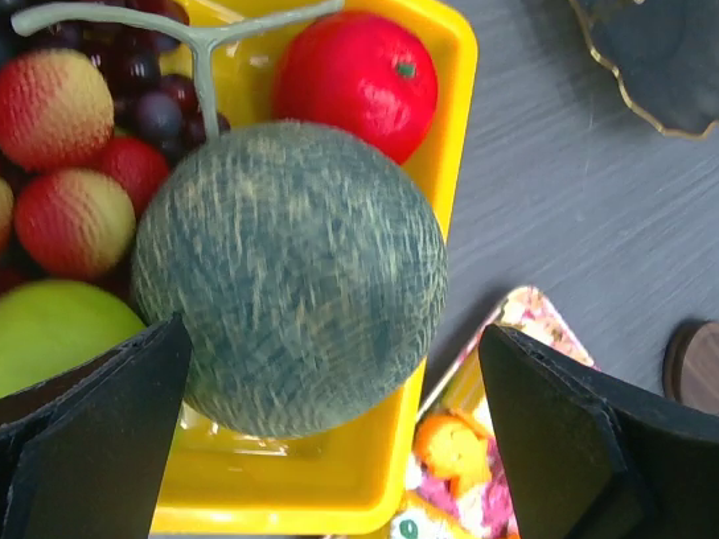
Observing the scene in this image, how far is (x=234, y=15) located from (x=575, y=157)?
25.3cm

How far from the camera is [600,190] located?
389 mm

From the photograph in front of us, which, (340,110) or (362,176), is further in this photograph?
(340,110)

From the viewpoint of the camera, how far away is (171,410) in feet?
0.433

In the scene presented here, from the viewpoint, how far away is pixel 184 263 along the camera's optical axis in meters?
0.161

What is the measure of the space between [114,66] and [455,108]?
0.496 feet

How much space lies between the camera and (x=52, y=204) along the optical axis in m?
0.164

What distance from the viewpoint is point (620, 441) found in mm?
78

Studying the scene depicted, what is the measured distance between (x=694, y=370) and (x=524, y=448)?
1.237ft

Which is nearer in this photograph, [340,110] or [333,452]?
[340,110]

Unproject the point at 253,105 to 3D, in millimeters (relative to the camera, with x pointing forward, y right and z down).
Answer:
(264, -54, -84)

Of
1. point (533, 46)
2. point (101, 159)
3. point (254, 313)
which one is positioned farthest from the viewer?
point (533, 46)

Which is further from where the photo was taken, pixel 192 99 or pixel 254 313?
pixel 192 99

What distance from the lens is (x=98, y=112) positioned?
0.174 m

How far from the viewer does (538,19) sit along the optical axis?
0.363 m

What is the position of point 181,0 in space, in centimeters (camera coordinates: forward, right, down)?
(24.6, -8.5, -12.9)

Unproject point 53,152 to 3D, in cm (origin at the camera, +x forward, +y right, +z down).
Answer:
(16.6, -10.0, -3.8)

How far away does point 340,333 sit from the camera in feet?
0.534

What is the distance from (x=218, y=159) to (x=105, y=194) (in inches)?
1.59

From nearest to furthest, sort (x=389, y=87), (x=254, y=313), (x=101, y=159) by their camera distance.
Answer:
(x=254, y=313) < (x=101, y=159) < (x=389, y=87)

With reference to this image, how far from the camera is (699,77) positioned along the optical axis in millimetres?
413

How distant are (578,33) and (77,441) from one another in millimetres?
415

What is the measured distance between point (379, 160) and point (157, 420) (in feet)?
0.366
